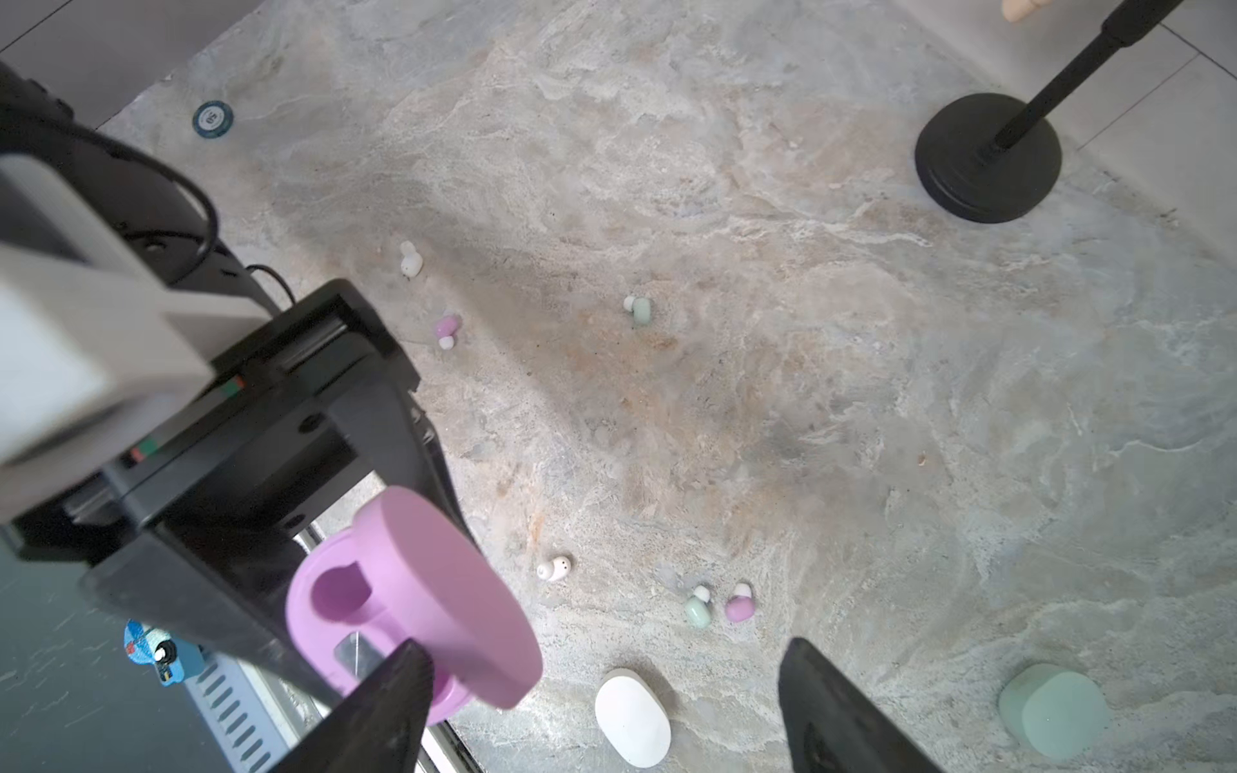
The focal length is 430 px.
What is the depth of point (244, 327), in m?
0.119
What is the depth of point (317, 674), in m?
0.114
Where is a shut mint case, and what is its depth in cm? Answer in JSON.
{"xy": [1054, 710], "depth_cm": 29.3}
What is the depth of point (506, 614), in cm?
10.8
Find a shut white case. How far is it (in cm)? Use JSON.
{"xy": [632, 716], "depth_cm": 30.2}
